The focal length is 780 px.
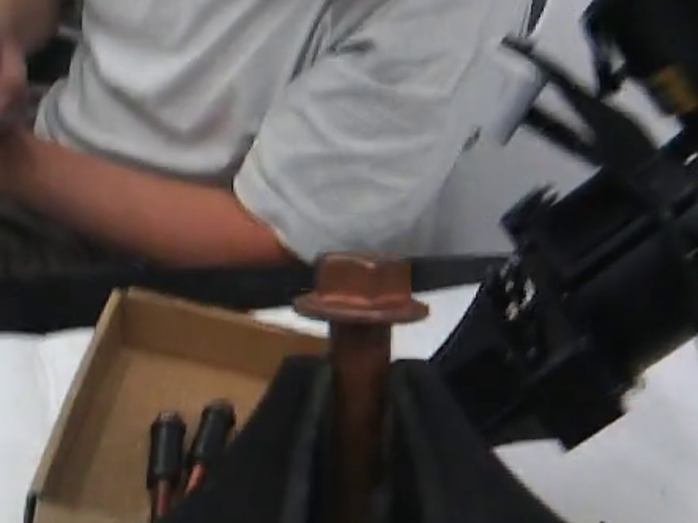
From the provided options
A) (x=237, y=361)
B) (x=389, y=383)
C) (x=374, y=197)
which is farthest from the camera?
(x=374, y=197)

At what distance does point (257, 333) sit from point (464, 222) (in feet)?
2.682

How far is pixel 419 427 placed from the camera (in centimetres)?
9.4

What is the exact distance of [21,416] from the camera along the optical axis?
446 mm

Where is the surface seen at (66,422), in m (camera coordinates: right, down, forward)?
(-0.143, 0.081, 0.403)

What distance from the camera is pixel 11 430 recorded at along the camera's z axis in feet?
1.437

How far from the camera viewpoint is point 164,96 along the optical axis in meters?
0.628

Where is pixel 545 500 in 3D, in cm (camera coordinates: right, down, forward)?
(12.6, 15.2, 51.2)

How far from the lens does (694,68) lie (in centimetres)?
25.4

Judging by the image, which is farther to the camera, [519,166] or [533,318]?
[519,166]

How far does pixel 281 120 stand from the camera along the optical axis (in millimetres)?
613

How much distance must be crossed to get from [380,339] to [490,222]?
1138mm

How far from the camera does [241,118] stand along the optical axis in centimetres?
63.1

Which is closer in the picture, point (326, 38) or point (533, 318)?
point (533, 318)

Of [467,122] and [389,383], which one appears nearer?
[389,383]

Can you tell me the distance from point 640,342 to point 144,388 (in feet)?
1.053

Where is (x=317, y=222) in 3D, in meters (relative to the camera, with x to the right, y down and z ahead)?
(-0.025, -0.031, 0.624)

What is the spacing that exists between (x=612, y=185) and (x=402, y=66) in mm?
326

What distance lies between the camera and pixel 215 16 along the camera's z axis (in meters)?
0.596

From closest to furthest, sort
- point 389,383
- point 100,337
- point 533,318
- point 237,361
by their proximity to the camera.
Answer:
point 389,383 < point 533,318 < point 100,337 < point 237,361

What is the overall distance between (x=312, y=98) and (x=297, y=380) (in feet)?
1.663

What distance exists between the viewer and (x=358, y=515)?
0.373ft

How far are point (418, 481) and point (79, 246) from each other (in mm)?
617
